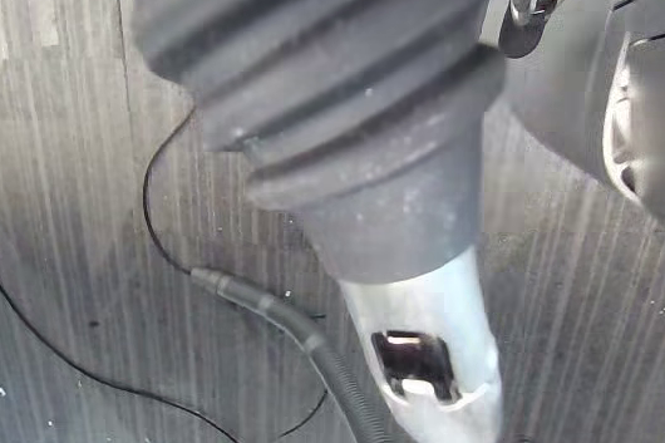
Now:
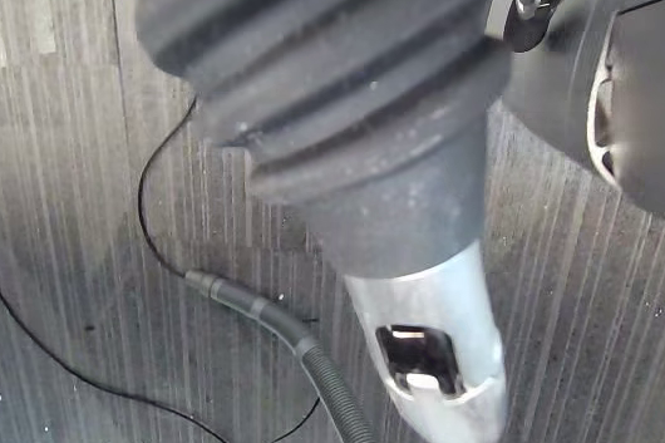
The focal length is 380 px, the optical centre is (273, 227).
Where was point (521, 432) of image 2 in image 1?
[526, 426]
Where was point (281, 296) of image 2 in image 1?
[288, 293]
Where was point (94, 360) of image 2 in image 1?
[99, 356]
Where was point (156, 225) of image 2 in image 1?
[161, 221]
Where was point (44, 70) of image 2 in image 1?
[46, 64]
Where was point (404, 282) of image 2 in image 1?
moved
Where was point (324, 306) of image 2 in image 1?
[330, 304]
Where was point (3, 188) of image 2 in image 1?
[5, 184]
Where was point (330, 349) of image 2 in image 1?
[338, 345]
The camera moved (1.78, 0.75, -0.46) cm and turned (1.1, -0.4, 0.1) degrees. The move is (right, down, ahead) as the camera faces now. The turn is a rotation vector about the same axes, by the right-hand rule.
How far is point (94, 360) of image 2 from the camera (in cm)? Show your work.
Match in image 1: (99, 356)
Lens distortion: small
Corrected for the turn = (99, 356) rotated by (-1.1, 0.4, -0.1) degrees = (101, 364)
Disparity in x = 101 - 94 = 7 px, too small to triangulate
Depth ~ 88.8 cm
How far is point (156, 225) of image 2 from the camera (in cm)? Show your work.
Match in image 1: (161, 221)
Lens distortion: small
Corrected for the turn = (161, 221) rotated by (-1.1, 0.4, -0.1) degrees = (164, 228)
Disparity in x = 164 - 156 = 8 px, too small to triangulate
Depth ~ 73.8 cm
